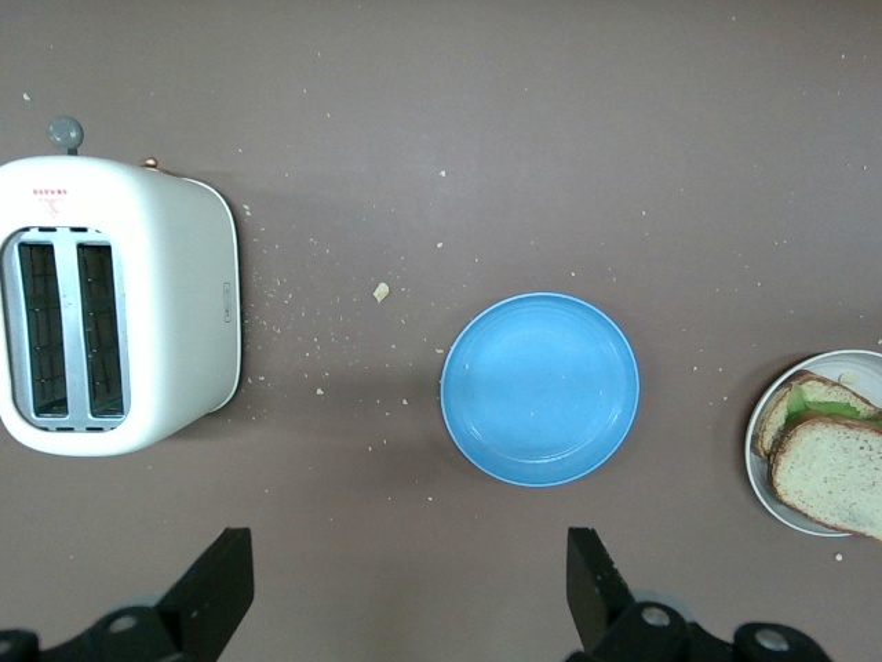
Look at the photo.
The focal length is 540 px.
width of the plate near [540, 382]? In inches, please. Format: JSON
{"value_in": 7.8}
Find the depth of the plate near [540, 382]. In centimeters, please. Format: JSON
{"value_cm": 55.1}
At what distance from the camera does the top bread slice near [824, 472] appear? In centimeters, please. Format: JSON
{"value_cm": 53.0}
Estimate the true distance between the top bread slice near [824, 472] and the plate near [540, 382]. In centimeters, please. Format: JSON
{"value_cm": 29.6}
